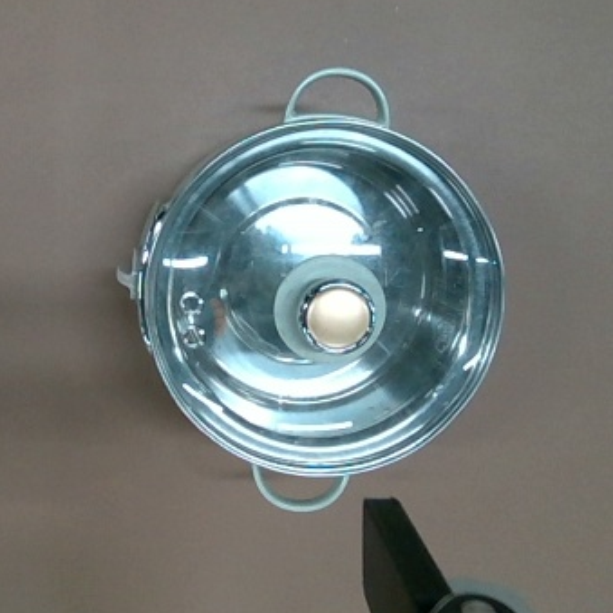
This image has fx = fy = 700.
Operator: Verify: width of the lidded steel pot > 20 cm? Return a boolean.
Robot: True
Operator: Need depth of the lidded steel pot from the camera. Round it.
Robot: 43 cm
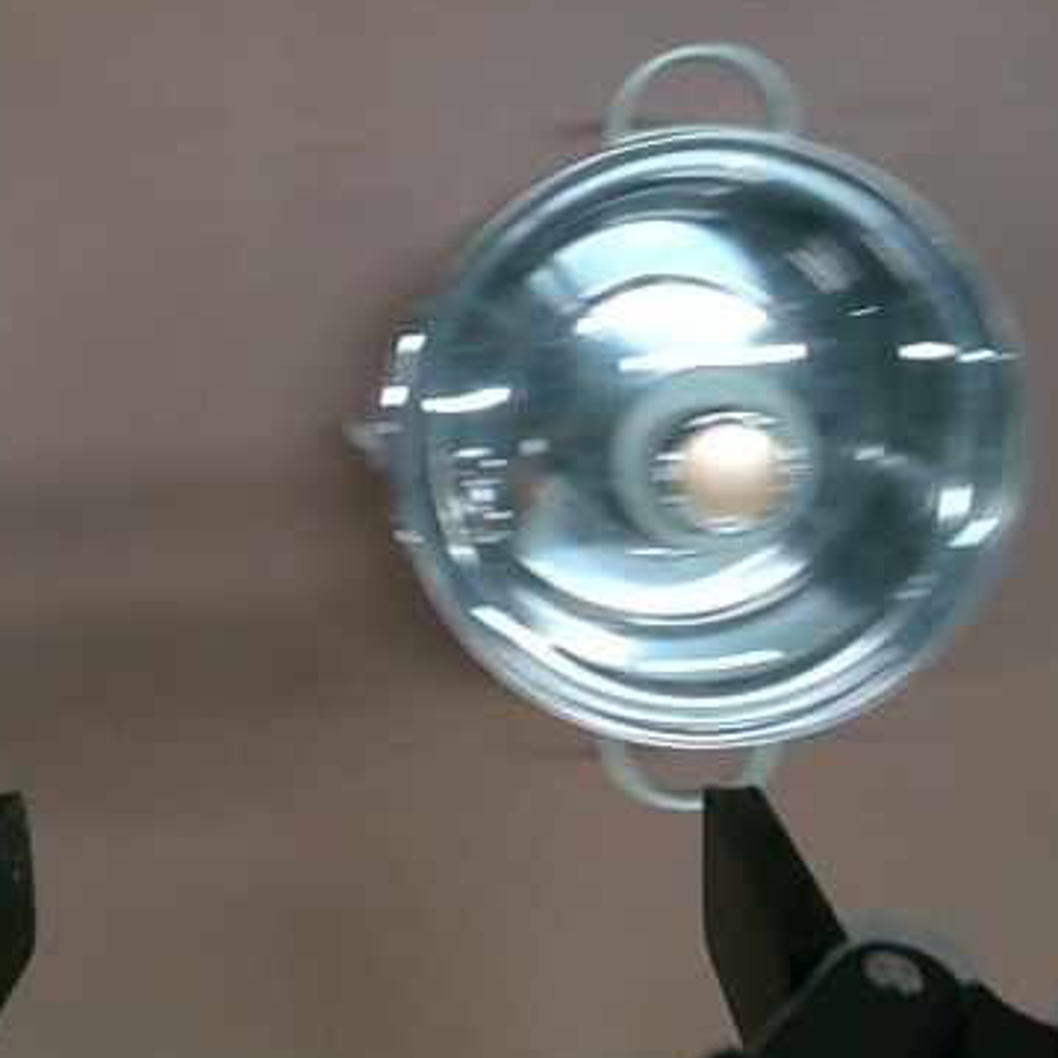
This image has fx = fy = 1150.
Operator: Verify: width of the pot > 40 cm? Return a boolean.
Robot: False
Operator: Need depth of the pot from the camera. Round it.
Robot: 40 cm
